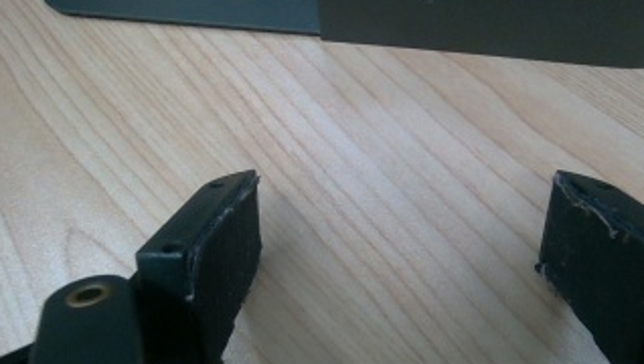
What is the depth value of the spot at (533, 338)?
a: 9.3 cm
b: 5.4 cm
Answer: a: 9.3 cm
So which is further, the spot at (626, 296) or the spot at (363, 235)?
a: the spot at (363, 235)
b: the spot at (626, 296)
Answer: a: the spot at (363, 235)
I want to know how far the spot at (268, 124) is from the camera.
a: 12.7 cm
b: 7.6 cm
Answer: a: 12.7 cm
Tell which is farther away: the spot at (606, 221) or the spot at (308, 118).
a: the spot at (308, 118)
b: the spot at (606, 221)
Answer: a: the spot at (308, 118)
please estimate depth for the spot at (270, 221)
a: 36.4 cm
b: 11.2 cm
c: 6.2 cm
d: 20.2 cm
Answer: b: 11.2 cm
